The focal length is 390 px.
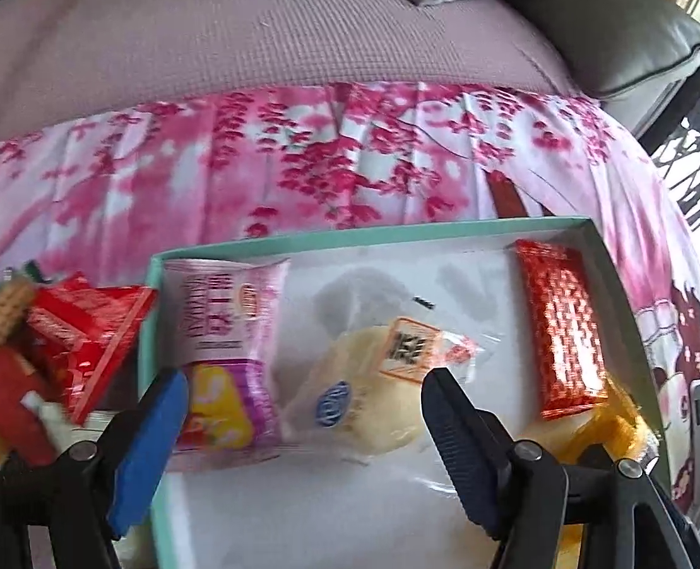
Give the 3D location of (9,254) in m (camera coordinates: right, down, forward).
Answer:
(-0.233, -0.019, 0.190)

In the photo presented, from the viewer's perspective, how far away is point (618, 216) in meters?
0.291

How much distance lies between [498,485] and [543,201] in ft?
0.879

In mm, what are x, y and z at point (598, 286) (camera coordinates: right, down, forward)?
(182, 3, 240)

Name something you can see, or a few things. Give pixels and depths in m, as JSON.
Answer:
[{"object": "pink blossom-print cloth", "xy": [303, 154], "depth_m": 0.262}, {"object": "pink-and-purple packet", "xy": [228, 342], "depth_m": 0.158}, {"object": "pale bun", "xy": [360, 400], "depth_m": 0.148}, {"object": "yellow packet", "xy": [612, 425], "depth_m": 0.168}, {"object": "red patterned packet", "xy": [562, 331], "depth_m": 0.219}]

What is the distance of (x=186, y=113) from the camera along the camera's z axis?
264mm

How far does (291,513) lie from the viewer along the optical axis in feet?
0.542

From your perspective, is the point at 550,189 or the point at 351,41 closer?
the point at 550,189

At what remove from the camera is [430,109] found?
30.3 cm

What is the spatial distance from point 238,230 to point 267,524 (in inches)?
6.54

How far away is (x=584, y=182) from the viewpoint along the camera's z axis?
0.297 metres

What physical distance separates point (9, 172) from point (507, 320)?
1.289 ft

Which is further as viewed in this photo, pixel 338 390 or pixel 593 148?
pixel 593 148

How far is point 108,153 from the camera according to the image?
0.782 feet

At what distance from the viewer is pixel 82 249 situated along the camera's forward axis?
0.203 m

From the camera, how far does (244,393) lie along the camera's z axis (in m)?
0.152

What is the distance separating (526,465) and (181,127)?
0.294 m
